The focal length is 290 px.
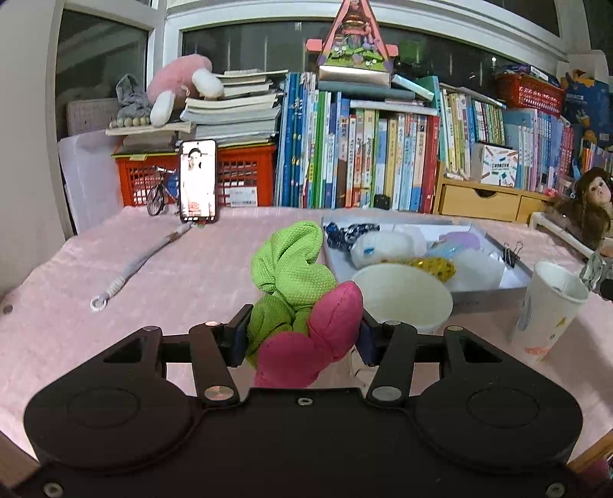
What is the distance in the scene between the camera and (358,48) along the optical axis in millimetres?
565

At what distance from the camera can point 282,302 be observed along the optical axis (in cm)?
13.4

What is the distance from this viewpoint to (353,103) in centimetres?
55.7

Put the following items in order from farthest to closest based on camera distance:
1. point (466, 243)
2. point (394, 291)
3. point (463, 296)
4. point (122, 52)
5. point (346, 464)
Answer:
point (122, 52) > point (466, 243) > point (463, 296) > point (394, 291) > point (346, 464)

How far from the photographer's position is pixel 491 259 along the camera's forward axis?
0.32 m

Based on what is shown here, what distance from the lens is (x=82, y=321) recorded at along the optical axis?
9.97 inches

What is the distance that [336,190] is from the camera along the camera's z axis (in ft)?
2.11

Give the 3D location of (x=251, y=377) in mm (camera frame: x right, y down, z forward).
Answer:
(-46, 116, 222)

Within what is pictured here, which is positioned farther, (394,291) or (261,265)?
(394,291)

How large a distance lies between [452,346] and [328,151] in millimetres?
575

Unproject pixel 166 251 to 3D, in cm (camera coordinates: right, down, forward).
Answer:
(-22.0, 1.6, 41.8)

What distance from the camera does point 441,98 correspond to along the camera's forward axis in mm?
581

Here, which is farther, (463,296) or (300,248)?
(463,296)

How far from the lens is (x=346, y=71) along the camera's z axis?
1.801ft

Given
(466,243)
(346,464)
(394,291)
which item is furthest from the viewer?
(466,243)

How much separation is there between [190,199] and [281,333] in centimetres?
48.5

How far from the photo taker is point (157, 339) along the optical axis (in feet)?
0.27

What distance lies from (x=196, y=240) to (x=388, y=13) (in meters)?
0.77

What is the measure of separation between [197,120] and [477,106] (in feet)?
2.21

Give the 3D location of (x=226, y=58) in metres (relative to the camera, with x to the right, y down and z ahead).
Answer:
(-0.252, -0.589, 0.762)

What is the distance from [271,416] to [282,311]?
0.252ft

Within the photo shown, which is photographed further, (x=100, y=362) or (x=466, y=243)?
(x=466, y=243)

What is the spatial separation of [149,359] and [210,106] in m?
0.55
